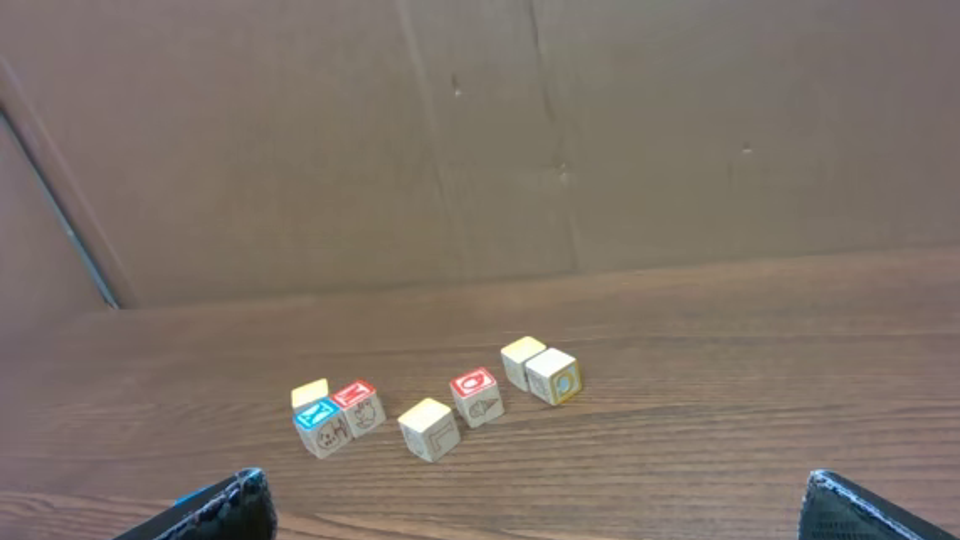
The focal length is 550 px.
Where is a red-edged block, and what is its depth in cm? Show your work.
Position in the image: (476, 394)
Edge pixels: (466, 373), (489, 420)
Apparent size = √((489 - 466)² + (420 - 373)²) = 52 px
Physical size ≈ 4.1 cm
Distance from the camera = focal length · physical size / apparent size = 550 · 4.1 / 52 = 43.4 cm
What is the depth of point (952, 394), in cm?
35.1
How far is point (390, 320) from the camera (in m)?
0.640
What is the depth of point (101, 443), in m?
0.520
